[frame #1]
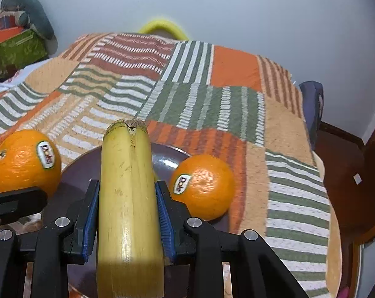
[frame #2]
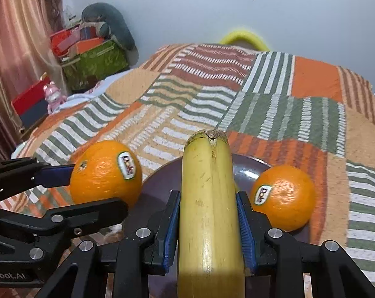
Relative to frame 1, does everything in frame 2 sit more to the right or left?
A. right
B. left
A
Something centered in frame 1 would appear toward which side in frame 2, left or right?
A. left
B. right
B
